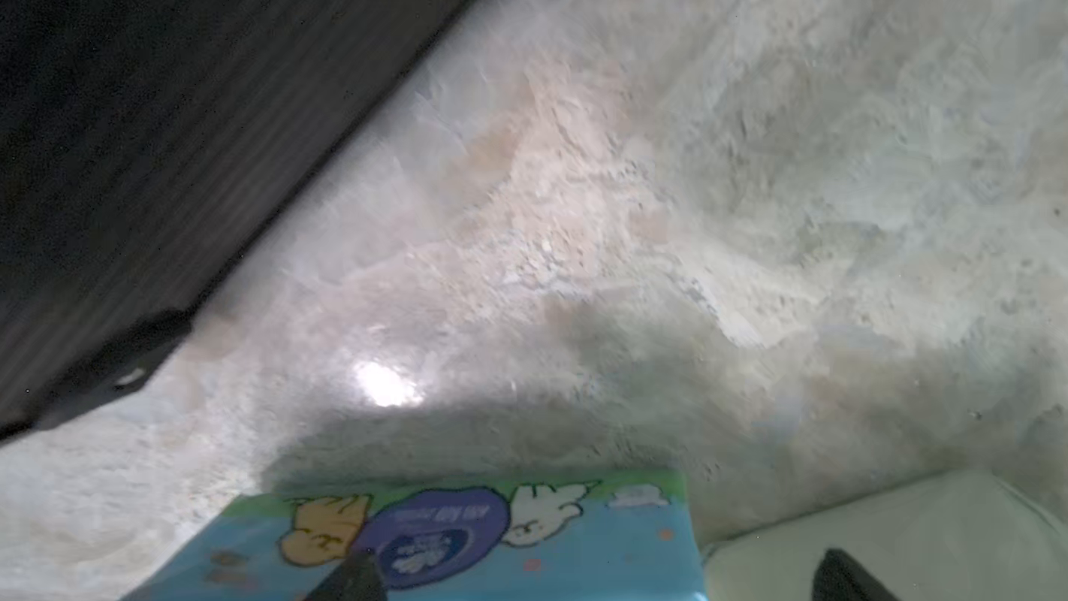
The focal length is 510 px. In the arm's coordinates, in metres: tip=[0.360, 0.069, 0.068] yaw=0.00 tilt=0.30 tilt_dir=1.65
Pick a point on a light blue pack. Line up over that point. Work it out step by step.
Light blue pack: at (539, 575)
Where the gripper would land: (603, 418)
Gap right in the image ≈ -0.014 m
Gap up in the image ≈ -0.016 m
Image right, in the arm's axes = (cos(yaw), sin(yaw)) = (cos(0.00), sin(0.00)) = (1.000, 0.000)
Image up, in the arm's axes = (-sin(yaw), cos(yaw)) = (0.000, 1.000)
Move = gap right × image right + gap up × image up = -0.014 × (1.000, 0.000) + (-0.016) × (0.000, 1.000) = (-0.014, -0.016) m
New position = tip + move = (0.360, 0.069) + (-0.014, -0.016) = (0.346, 0.053) m
Distance to move = √((-0.014)² + (-0.016)²) = 0.021 m
Lined up to begin with (within 0.02 m)? 0.021 ≥ 0.02, so no
